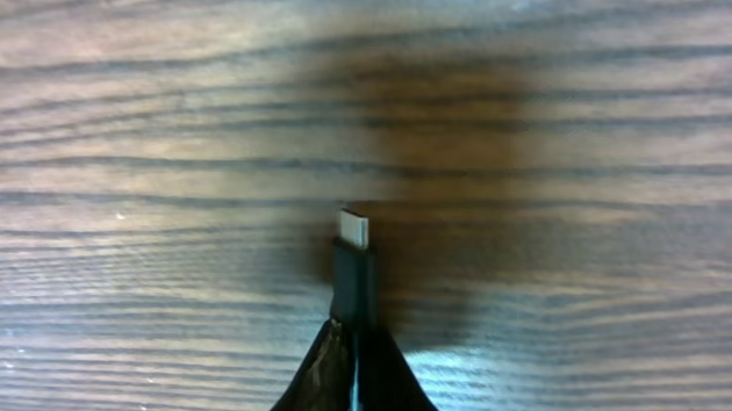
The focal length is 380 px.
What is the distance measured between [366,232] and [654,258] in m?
0.063

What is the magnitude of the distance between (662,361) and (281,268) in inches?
3.67

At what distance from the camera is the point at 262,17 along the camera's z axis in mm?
77

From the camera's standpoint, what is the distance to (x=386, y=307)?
9.3 cm

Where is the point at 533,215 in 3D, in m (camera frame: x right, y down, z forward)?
(0.036, 0.002, 0.082)

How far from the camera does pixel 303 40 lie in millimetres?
77

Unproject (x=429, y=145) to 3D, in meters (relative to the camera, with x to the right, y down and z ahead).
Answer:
(0.013, -0.013, 0.080)

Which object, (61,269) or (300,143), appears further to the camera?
(61,269)

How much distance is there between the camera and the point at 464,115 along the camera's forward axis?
7.7 centimetres

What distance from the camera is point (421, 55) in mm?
75

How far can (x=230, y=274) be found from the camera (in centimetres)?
9.7

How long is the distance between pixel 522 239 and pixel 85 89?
10.6 cm

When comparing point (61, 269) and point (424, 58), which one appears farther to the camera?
point (61, 269)

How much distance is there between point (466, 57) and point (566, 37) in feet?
0.061

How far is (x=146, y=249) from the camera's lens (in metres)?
0.098

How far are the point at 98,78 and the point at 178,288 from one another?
0.180 feet

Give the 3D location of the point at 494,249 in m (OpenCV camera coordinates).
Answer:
(0.029, 0.010, 0.085)

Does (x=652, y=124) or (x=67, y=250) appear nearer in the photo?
(x=652, y=124)

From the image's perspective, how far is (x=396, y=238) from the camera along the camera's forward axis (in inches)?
3.45

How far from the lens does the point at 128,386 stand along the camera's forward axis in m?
0.114

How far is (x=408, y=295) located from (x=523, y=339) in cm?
3.0
